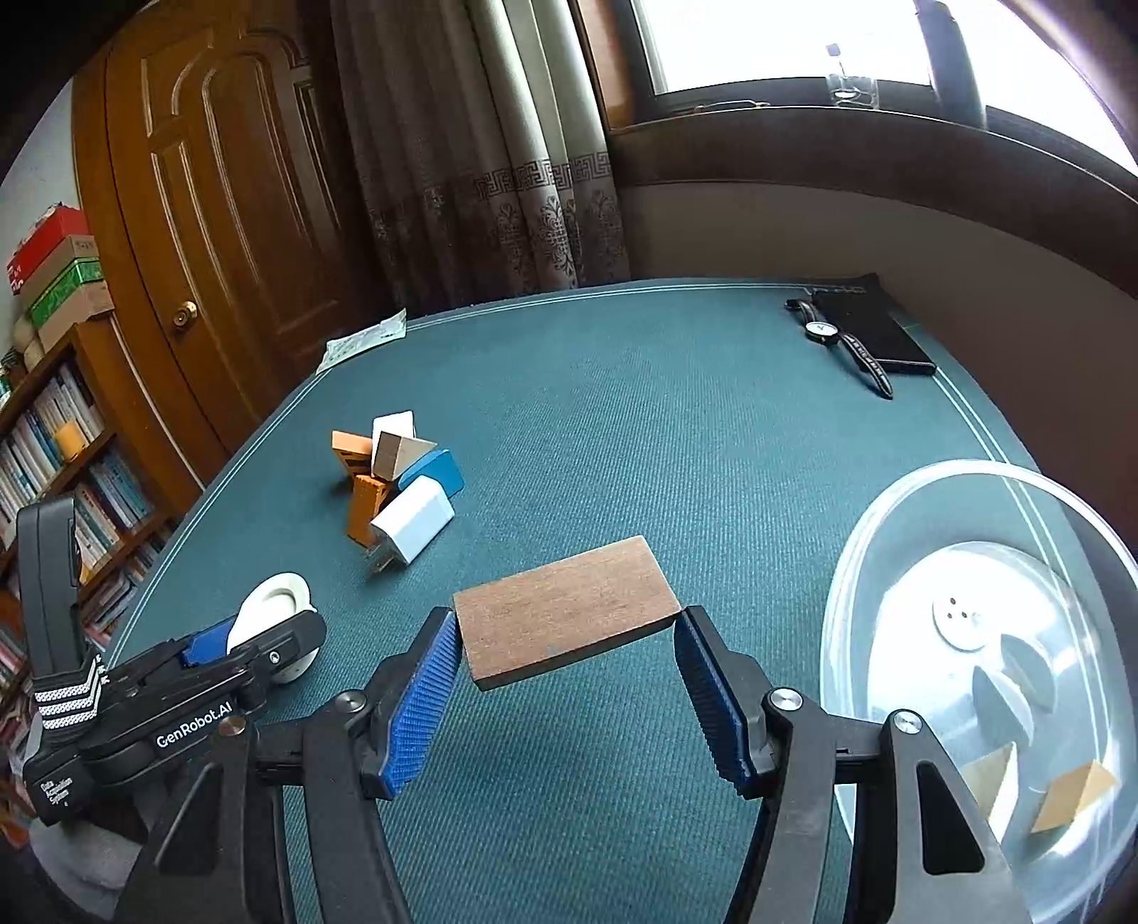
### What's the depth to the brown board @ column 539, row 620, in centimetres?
about 11.4 centimetres

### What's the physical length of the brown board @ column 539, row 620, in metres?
about 0.059 metres

